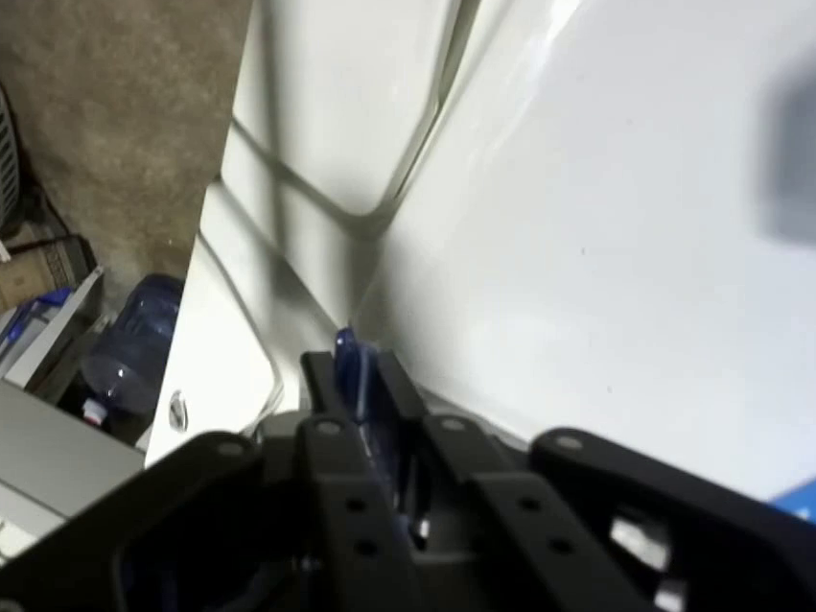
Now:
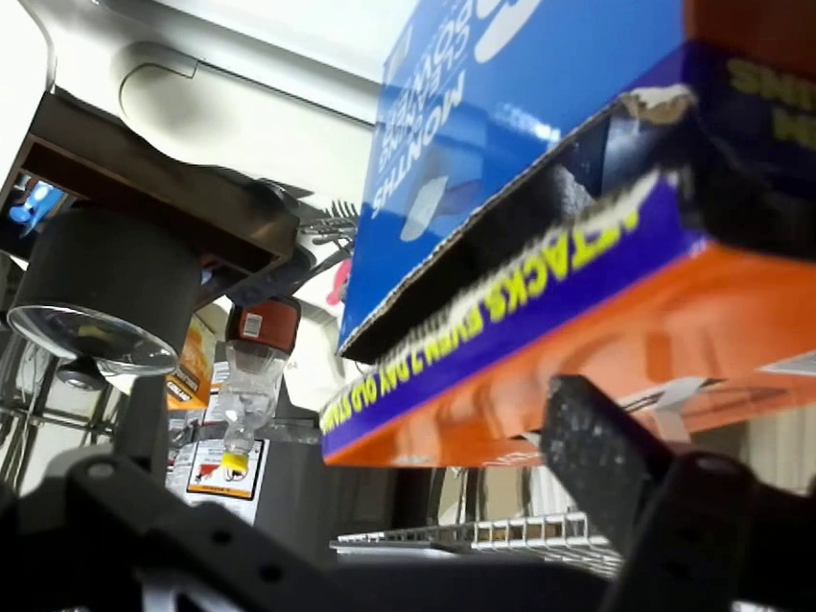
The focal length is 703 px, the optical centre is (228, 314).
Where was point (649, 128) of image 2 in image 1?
out of view
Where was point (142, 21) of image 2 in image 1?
hidden
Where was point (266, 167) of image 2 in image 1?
hidden
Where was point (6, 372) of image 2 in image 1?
hidden
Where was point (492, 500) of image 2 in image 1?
out of view
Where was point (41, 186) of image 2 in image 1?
hidden
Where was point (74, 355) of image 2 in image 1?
out of view
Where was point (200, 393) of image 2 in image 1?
out of view
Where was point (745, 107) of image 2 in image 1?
out of view
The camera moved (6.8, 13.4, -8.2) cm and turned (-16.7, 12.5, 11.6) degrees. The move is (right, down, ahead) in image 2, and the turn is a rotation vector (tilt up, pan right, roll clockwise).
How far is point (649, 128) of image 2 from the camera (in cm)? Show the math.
Same point in image 1: out of view, so can't triangulate
Depth ≈ 18.7 cm
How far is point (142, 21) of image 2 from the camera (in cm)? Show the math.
Same point in image 1: hidden, so can't triangulate
Depth ≈ 54.1 cm
